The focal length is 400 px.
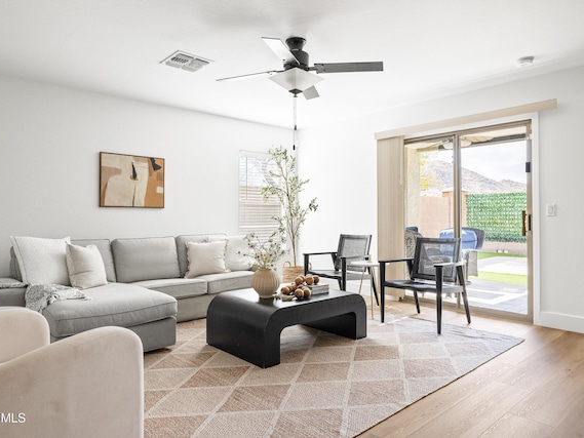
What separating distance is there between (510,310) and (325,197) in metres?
2.90

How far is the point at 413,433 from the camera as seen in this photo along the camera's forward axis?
209 centimetres

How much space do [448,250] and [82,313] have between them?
11.5 ft

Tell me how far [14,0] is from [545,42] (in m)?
3.96

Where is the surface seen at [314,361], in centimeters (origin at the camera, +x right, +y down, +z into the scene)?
(17, 110, 310)

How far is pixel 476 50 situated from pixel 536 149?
1.32 metres

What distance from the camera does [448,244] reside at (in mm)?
4328

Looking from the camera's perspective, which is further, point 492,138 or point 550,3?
point 492,138

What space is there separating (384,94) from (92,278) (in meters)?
3.74

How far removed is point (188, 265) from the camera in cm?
479

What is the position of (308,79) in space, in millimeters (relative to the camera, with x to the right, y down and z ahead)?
(129, -1105, 3193)

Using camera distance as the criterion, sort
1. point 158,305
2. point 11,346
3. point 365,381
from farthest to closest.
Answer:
1. point 158,305
2. point 365,381
3. point 11,346

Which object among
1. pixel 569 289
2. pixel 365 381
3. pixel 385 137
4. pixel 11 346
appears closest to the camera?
pixel 11 346

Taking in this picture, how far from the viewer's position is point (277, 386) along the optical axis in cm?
264

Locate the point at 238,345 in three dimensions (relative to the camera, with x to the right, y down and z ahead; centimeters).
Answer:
(-42, 98, 313)

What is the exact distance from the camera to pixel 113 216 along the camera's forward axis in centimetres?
463

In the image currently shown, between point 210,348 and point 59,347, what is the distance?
2.17 meters

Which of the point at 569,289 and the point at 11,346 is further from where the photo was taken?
the point at 569,289

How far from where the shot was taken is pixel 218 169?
5.62m

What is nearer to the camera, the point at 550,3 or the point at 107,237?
the point at 550,3

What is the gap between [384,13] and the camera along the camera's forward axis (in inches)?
112

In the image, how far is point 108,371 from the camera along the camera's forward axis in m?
1.43

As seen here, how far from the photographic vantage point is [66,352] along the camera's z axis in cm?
132
